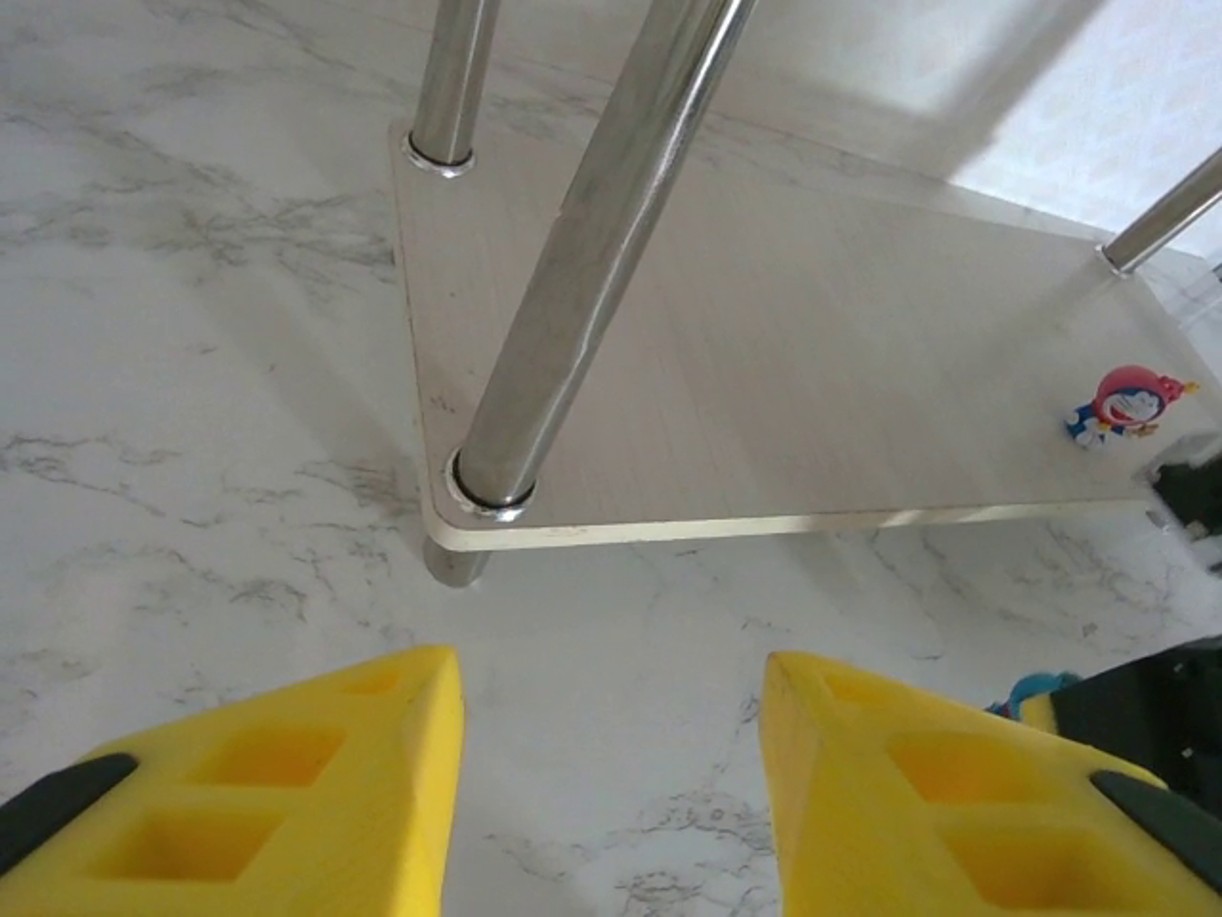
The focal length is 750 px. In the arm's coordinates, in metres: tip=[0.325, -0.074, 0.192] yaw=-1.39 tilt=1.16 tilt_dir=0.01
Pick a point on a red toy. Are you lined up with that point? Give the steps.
Red toy: pixel (1123, 405)
Where the gripper would land if lowered vertically: (406, 857)
Offset right in the picture ≈ 0.290 m
Offset up in the picture ≈ 0.195 m
Picture right, in the arm's axes = (cos(yaw), sin(yaw)) = (cos(-1.39), sin(-1.39)) = (0.180, -0.984)
Picture up, in the arm's axes = (-sin(yaw), cos(yaw)) = (0.984, 0.180)
Move = offset right × picture right + offset up × picture up = 0.290 × (0.180, -0.984) + 0.195 × (0.984, 0.180) = (0.244, -0.250) m
Goal = tip + move = (0.325, -0.074) + (0.244, -0.250) = (0.569, -0.324) m
Distance to move = √(0.244² + (-0.250)²) = 0.349 m
Lined up (within 0.02 m)? 0.349 ≥ 0.02, so no
